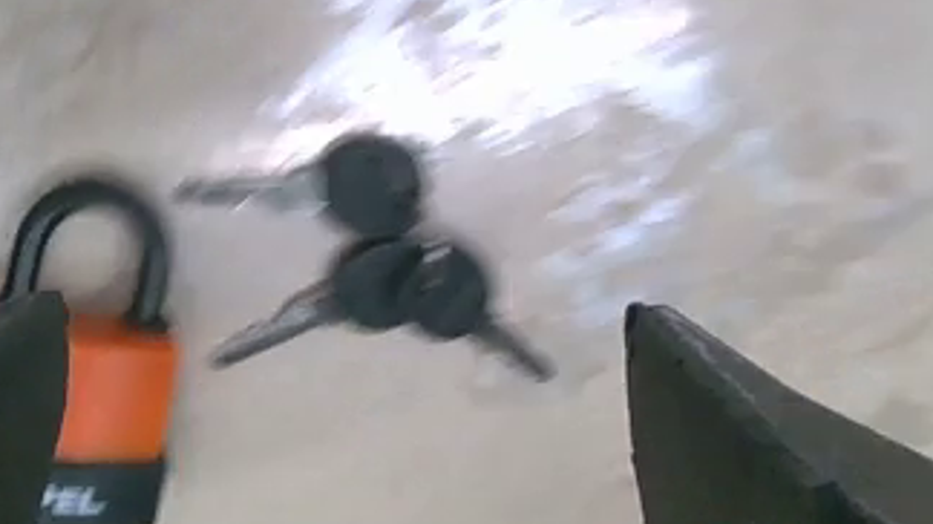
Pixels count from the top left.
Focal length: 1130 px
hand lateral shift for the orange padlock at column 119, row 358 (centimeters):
4.9 left
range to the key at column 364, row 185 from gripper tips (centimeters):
9.8
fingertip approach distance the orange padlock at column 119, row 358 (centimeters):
3.8
